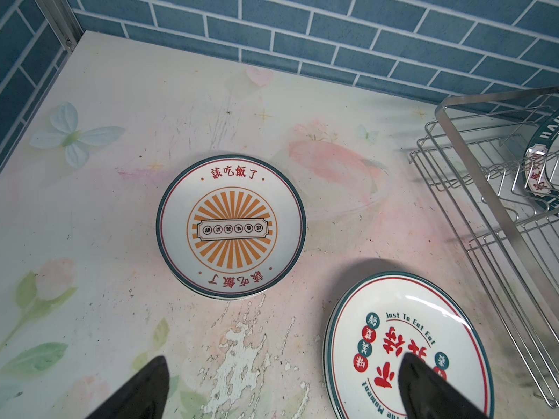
In the depth comparison of the point at [450, 309] and the point at [476, 296], the closer one is the point at [450, 309].
The depth at the orange-sunburst white plate at [230, 228] is 30.0 centimetres.
The distance from the camera to the point at [16, 335] comes out to 24.5 centimetres.
The distance from the camera to the point at [178, 21] comes out to 46.4 centimetres.
Of the point at [363, 117] and the point at [149, 261], the more distant from the viewpoint is the point at [363, 117].
